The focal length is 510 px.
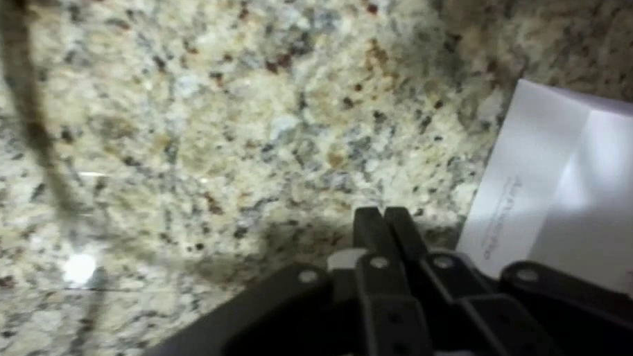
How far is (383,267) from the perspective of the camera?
127 mm

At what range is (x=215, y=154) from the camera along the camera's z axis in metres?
0.20

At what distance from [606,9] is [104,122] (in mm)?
198

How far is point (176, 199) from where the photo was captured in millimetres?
208

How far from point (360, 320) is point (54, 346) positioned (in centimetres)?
13.4

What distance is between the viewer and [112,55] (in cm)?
18.1

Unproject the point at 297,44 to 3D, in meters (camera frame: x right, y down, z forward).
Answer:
(-0.007, -0.049, 0.190)

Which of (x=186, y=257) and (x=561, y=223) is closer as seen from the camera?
(x=561, y=223)

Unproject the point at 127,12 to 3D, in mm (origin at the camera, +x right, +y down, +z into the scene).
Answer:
(-66, -58, 176)

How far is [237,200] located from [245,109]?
0.04 meters

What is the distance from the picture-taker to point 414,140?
8.47 inches

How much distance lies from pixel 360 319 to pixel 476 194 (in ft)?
0.46

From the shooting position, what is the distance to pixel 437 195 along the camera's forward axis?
228 millimetres

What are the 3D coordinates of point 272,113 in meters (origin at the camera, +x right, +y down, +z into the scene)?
(-0.018, -0.025, 0.200)

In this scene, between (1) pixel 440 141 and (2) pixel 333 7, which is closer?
(2) pixel 333 7

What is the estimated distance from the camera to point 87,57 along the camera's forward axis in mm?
180

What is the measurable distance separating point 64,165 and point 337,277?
0.419ft

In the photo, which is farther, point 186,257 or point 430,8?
point 186,257

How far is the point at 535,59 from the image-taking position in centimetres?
20.8

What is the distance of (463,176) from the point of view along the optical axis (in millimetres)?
225

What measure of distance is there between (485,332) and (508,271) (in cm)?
3.4
